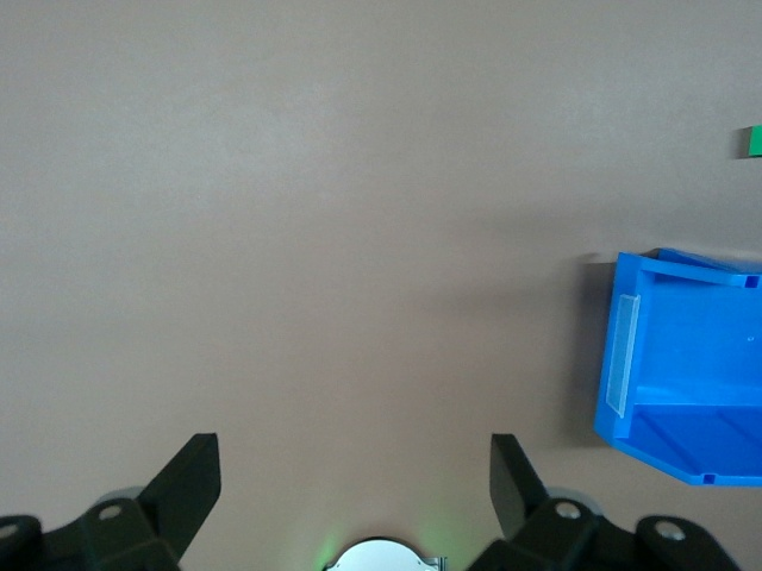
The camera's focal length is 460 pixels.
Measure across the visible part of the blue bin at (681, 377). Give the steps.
True size: about 26.7 cm
Edges: (678, 251), (678, 478)
Size in pixels = 478 - 251 = 227 px
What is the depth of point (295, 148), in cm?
57.0
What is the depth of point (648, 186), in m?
0.569
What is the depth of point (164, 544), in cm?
8.7
